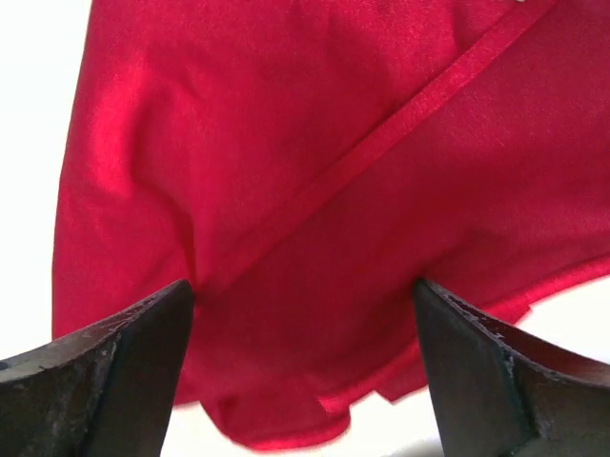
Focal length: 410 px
the red cloth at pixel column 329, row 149 ahead of fingertips along the approach axis:
40 mm
end effector lateral offset to the red cloth:
10 mm right
